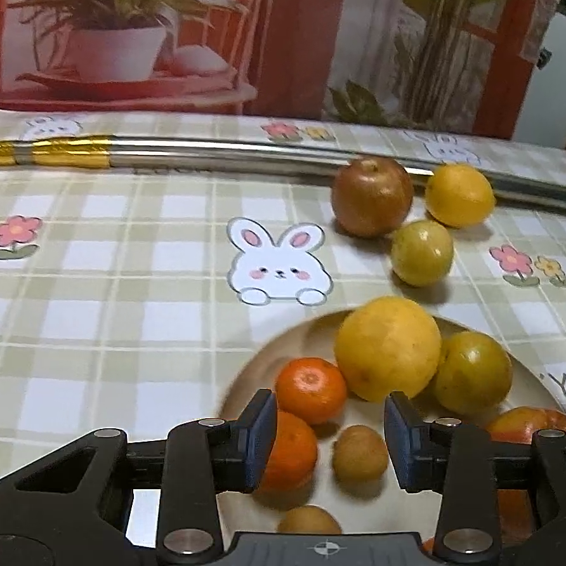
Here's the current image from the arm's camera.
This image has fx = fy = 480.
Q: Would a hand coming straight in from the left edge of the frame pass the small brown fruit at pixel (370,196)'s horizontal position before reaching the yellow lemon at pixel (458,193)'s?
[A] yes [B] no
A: A
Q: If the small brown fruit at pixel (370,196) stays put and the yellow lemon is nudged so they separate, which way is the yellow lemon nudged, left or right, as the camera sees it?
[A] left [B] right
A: B
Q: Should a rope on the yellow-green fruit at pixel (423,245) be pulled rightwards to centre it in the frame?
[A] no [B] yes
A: A
